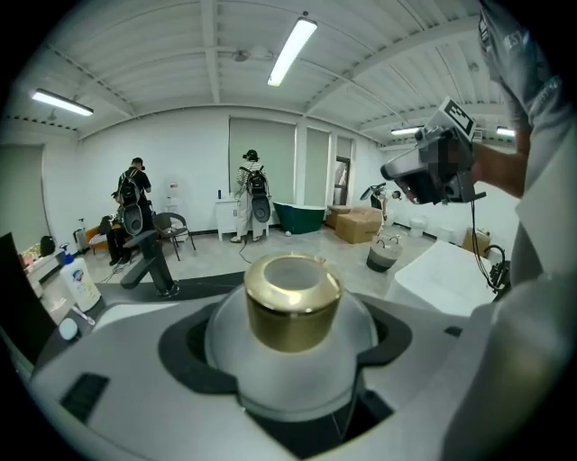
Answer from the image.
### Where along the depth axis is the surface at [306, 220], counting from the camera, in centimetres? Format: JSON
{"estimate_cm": 278.7}

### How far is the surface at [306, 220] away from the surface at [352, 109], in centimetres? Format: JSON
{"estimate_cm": 271.2}

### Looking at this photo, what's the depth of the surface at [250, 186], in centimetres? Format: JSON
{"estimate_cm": 201.4}

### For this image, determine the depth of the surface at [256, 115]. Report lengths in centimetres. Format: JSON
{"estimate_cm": 231.4}

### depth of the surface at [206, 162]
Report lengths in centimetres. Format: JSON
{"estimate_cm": 226.0}

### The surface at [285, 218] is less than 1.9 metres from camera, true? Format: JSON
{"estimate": false}

